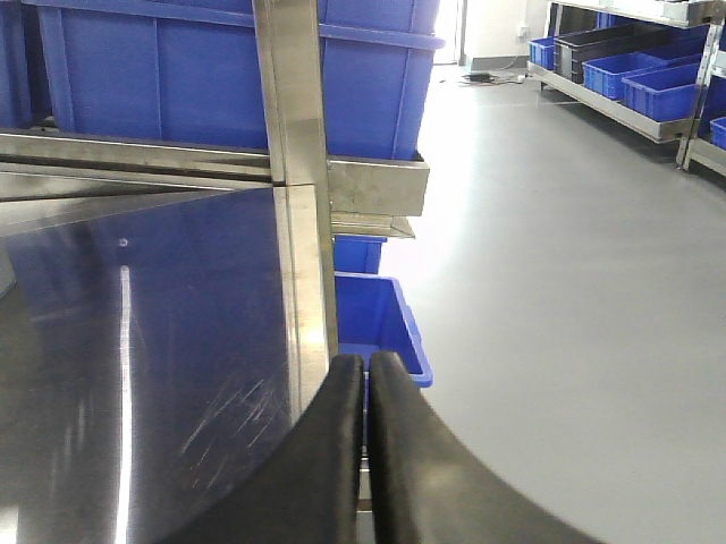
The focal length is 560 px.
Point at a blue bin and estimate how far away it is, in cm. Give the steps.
Position in the image: (661, 95)
Edge pixels: (625, 103), (696, 89)
Apparent size = √((696 - 625)² + (103 - 89)²) = 72 px
Actual size ≈ 37.2 cm
Distance = focal length × actual size / apparent size = 560 × 37.2 / 72 = 289.3 cm
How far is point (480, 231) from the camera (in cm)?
232.0
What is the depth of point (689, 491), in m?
1.193
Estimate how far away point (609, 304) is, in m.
1.819
